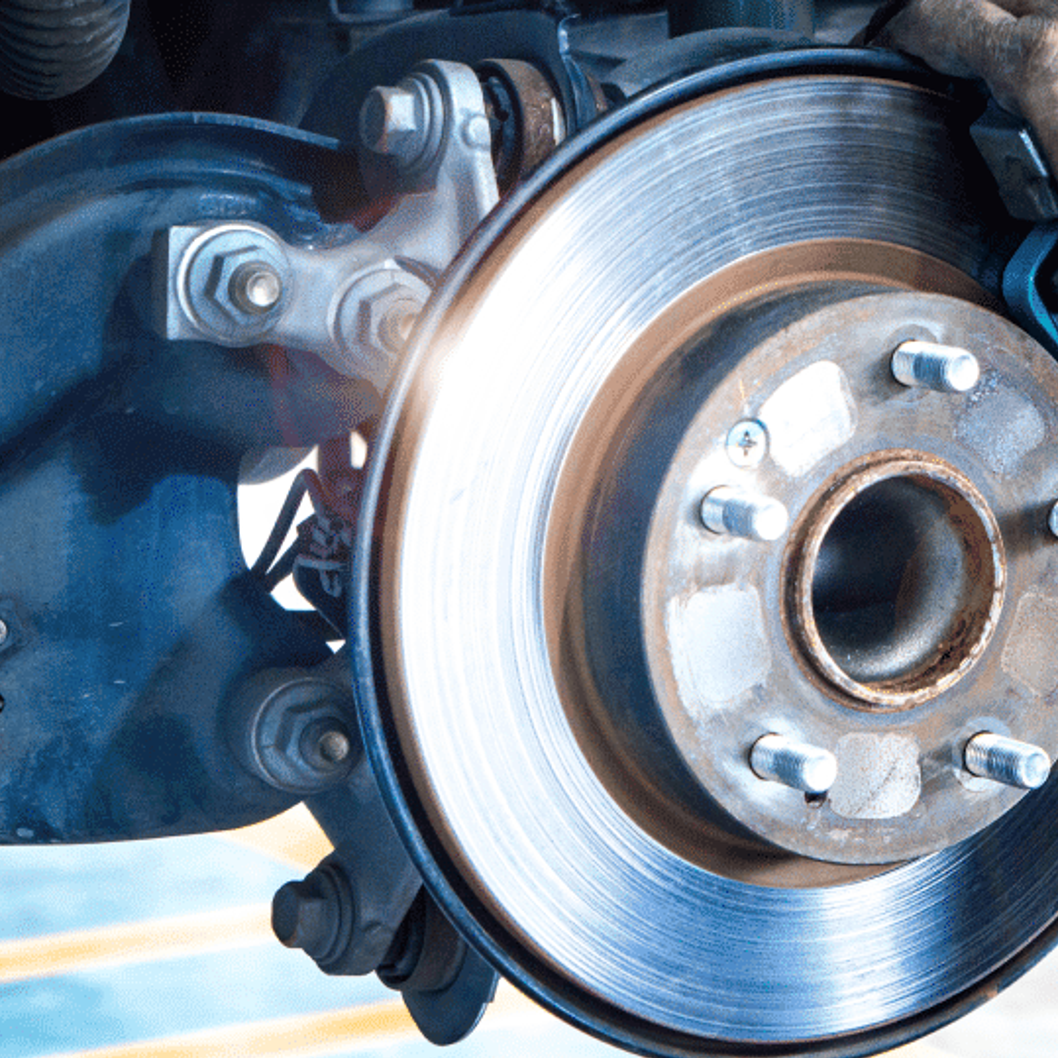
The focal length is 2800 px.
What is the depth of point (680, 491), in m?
0.731
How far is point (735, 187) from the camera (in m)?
0.770
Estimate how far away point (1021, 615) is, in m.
0.785
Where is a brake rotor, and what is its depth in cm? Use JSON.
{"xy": [752, 591], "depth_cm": 74.3}
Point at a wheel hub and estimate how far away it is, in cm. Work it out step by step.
Location: (831, 581)
Edge pixels: (695, 860), (962, 303)
Size in pixels = √((962 − 695)² + (860 − 303)²) = 618 px
Physical size ≈ 16.7 cm
Distance = focal length × physical size / size in pixels = 2800 × 16.7 / 618 = 75.7 cm
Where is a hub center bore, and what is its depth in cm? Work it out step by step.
Location: (896, 581)
Edge pixels: (868, 705), (923, 454)
Size in pixels = √((923 − 868)² + (705 − 454)²) = 257 px
Physical size ≈ 7.2 cm
Distance = focal length × physical size / size in pixels = 2800 × 7.2 / 257 = 78.4 cm
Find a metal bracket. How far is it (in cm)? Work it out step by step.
Location: (364, 269)
Edge pixels: (165, 336), (491, 130)
Size in pixels = √((491 − 165)² + (336 − 130)²) = 386 px
Physical size ≈ 11.0 cm
Distance = focal length × physical size / size in pixels = 2800 × 11.0 / 386 = 79.8 cm
